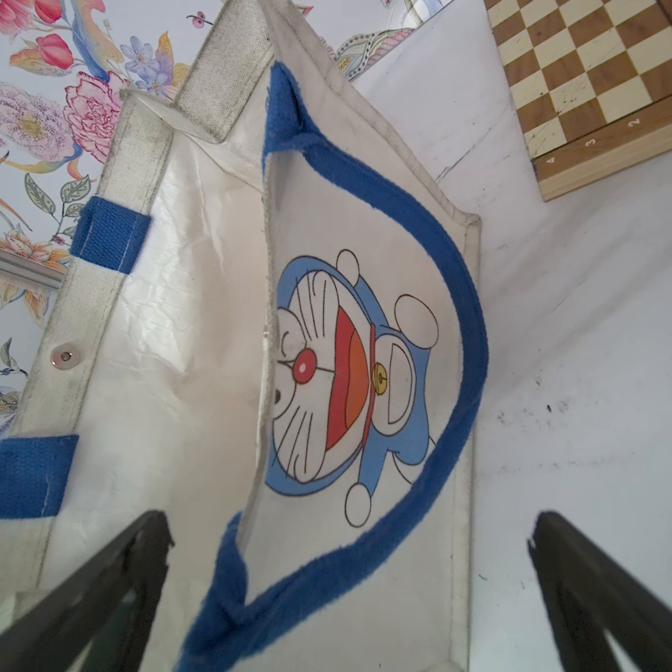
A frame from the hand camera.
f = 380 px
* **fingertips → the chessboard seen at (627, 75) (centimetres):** 33.6
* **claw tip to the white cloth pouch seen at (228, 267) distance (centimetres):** 23.2
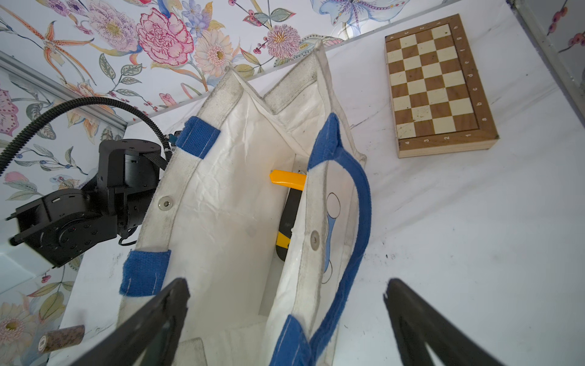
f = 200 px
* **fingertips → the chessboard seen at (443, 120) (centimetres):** 35.6
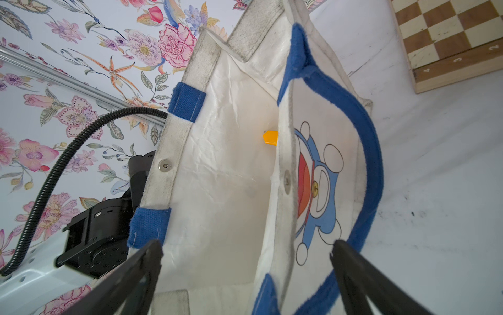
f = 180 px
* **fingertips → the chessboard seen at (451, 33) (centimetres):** 33.8
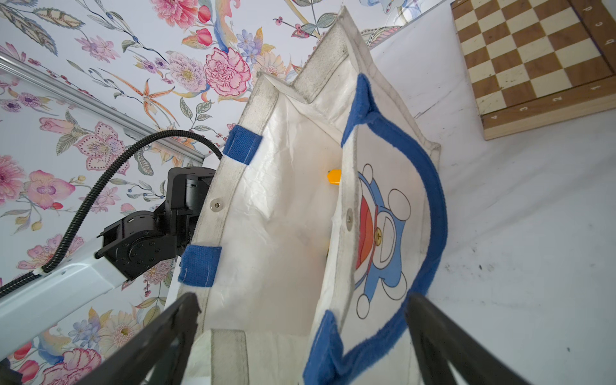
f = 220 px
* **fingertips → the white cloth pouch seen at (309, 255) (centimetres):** 23.7
